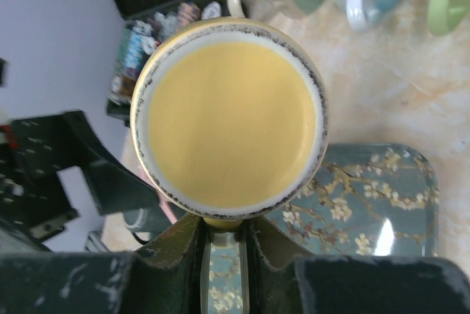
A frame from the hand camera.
From where the camera stands, is the blossom-patterned tray or the yellow mug near (170, 139) closer?
Answer:
the yellow mug
Quick check: how far is the yellow mug near (170, 139) from the blossom-patterned tray near (361, 212)?
Answer:
11.3 inches
Determine the physical width of the yellow mug near (170, 139).
Answer:
2.1 inches
